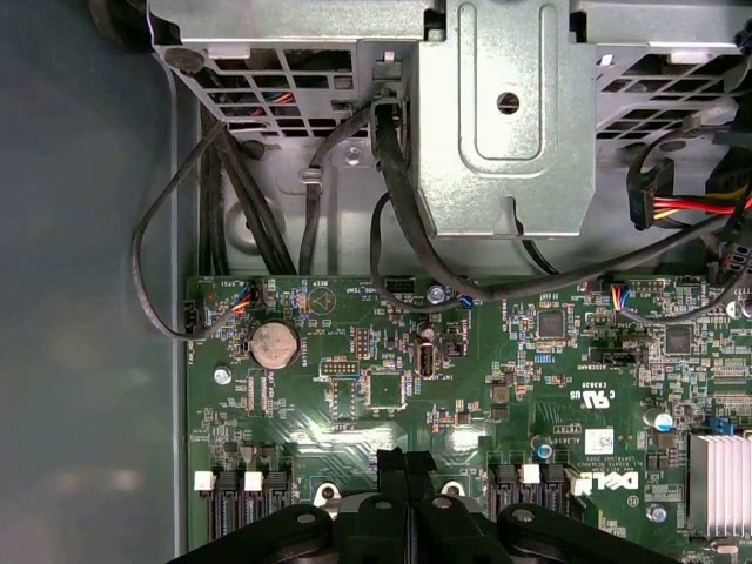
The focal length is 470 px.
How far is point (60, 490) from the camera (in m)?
0.126
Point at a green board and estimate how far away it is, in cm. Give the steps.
Position in the image: (534, 367)
Opposite edges: (188, 355), (709, 432)
Apparent size = sqrt((709 - 188)^2 + (432 - 355)^2) = 527 px
True size: about 23.8 cm
Distance from the camera = focal length * true size / apparent size = 470 * 23.8 / 527 = 21.2 cm
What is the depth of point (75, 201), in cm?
13.3
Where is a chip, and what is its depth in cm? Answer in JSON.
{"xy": [552, 328], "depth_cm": 20.7}
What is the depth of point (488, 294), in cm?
18.9
